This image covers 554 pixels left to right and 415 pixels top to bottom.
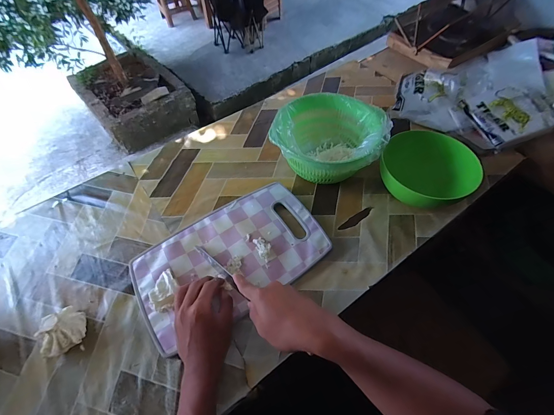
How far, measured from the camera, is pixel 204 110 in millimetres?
2388

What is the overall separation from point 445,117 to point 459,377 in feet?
4.267

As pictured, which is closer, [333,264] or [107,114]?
[333,264]

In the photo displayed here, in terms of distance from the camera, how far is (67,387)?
0.412m

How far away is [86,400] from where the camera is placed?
0.401m

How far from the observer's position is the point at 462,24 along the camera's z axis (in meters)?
0.910

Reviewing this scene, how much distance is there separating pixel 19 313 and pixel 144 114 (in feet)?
5.888

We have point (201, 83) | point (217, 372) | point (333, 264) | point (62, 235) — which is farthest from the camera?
point (201, 83)

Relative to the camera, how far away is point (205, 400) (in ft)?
1.163

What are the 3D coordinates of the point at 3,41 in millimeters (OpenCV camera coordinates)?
(-1642, -997, 1596)

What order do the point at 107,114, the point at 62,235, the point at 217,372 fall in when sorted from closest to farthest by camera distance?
the point at 217,372, the point at 62,235, the point at 107,114

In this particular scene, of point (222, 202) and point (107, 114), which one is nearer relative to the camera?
point (222, 202)

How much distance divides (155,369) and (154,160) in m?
0.477

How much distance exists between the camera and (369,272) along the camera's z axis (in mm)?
502

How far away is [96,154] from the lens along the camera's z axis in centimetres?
206.3

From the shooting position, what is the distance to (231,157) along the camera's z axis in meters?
0.689

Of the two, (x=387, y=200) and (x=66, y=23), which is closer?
(x=387, y=200)

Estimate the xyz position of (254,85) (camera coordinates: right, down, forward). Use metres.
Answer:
(-0.212, -1.123, 2.451)

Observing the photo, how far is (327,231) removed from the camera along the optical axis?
553mm

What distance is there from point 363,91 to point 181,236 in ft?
2.234

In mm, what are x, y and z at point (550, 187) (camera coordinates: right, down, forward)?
(686, -50, 672)

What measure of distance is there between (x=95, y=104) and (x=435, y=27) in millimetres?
2186

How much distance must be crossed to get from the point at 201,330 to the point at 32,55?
92.01 inches
